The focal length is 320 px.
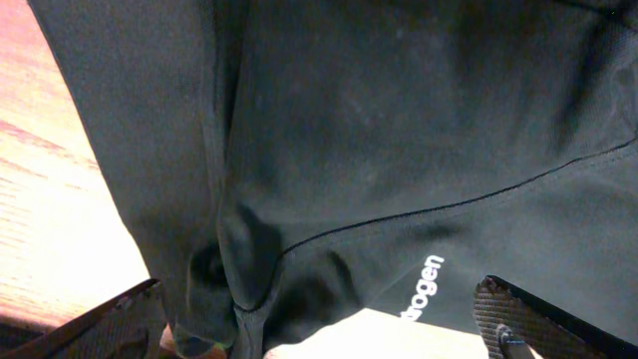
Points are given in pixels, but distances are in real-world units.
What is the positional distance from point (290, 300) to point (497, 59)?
0.16 metres

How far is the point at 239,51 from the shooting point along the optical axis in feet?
0.45

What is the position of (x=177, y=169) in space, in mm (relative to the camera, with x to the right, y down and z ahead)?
(-70, -5, 157)

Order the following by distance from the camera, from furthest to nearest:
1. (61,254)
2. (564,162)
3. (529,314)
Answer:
(61,254)
(564,162)
(529,314)

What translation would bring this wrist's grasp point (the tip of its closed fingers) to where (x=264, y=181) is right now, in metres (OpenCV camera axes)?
(-0.026, -0.033, 0.057)

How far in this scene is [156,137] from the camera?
15.1 cm

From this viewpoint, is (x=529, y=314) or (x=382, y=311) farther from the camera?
(x=382, y=311)

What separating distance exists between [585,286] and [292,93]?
0.646 ft

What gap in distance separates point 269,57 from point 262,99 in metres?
0.02

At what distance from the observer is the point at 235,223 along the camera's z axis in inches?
6.19

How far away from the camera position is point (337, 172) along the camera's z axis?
0.15 metres

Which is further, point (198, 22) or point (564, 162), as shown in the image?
point (564, 162)

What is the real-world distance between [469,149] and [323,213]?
0.07 metres

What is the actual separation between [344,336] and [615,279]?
162 millimetres

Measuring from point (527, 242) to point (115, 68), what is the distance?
0.709ft

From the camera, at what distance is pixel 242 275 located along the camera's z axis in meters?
0.16

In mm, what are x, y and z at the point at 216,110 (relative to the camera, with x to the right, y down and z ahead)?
(-47, -31, 144)

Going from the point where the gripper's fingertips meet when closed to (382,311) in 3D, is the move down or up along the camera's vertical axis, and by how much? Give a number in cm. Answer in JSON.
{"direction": "down", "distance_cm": 4.5}

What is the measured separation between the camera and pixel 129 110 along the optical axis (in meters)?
0.15

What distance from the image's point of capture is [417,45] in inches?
5.19

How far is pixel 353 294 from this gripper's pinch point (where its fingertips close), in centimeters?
9.1

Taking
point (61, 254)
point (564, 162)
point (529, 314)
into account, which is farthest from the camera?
point (61, 254)

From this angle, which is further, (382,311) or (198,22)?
(382,311)

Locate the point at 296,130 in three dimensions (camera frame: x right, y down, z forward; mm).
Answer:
(-11, -23, 147)

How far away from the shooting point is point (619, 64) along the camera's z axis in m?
0.14

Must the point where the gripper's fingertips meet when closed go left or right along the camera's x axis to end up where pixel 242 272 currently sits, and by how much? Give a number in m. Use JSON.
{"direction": "left", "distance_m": 0.038}

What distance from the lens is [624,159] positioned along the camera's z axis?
0.503 feet
